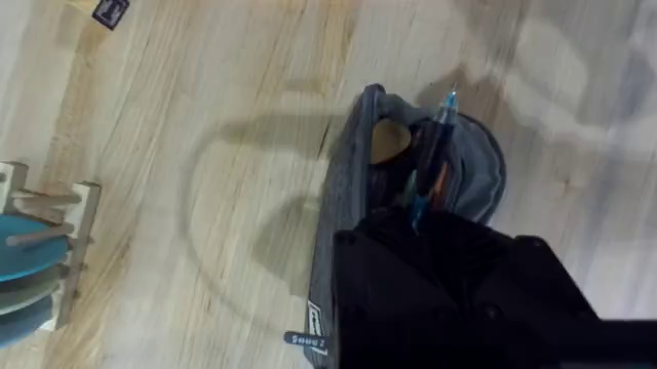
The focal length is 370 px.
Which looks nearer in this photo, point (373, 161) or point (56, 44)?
point (373, 161)

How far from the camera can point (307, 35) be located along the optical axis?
12.55 inches

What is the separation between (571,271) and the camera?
319mm

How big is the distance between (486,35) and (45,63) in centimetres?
37.9

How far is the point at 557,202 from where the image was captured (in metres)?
0.32

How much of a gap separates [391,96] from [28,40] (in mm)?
316

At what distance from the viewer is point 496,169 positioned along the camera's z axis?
9.42 inches

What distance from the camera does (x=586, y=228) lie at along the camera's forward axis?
31.8cm

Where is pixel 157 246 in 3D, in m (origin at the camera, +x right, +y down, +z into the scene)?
(-0.146, 0.050, 0.324)

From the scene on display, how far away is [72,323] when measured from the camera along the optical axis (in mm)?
327

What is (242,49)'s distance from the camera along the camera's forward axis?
320 mm

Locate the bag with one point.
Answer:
(411,195)

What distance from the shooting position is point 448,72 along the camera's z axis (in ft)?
1.04

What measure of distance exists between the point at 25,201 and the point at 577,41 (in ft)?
1.59

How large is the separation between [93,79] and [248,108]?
13.7cm

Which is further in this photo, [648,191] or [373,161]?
[648,191]

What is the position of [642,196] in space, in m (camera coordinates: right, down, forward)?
(0.268, 0.007, 0.316)

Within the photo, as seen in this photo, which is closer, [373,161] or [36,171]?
[373,161]
